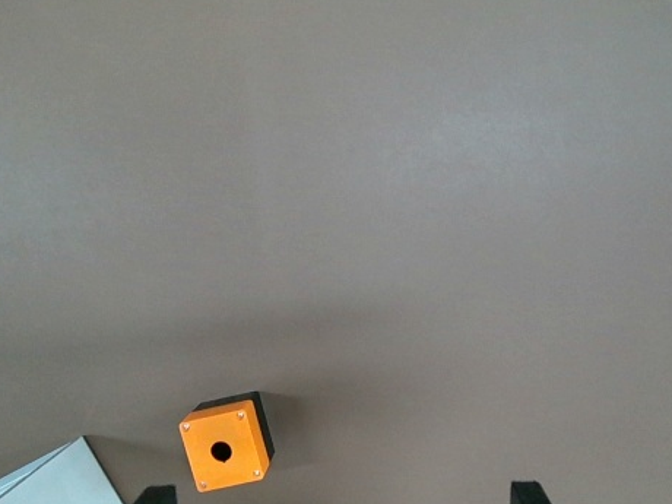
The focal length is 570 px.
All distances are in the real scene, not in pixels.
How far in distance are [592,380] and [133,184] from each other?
54.8cm

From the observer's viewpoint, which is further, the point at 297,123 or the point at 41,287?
the point at 41,287

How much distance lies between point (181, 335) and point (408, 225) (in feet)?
0.917

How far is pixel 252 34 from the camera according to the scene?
0.608 m

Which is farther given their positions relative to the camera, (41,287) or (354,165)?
(41,287)

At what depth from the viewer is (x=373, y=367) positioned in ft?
2.048

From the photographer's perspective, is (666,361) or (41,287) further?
(41,287)

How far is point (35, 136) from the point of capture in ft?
2.098

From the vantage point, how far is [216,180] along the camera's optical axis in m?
0.624

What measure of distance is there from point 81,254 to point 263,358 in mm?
231

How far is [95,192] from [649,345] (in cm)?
63.0

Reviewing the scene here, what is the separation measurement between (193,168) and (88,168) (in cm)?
11.5

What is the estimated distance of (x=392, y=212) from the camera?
60.8 centimetres

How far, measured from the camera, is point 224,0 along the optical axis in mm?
608

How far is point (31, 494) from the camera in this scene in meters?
0.541

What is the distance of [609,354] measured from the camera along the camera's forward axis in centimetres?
59.7

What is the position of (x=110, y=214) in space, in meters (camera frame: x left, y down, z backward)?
(0.244, -0.040, -0.639)

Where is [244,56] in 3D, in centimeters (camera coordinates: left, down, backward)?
(9.4, -20.3, -61.1)

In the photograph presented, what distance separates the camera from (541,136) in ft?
1.925

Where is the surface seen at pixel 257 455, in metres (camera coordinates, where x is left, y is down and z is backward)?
(0.081, 0.211, -0.582)

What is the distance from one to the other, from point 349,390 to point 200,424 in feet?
0.532
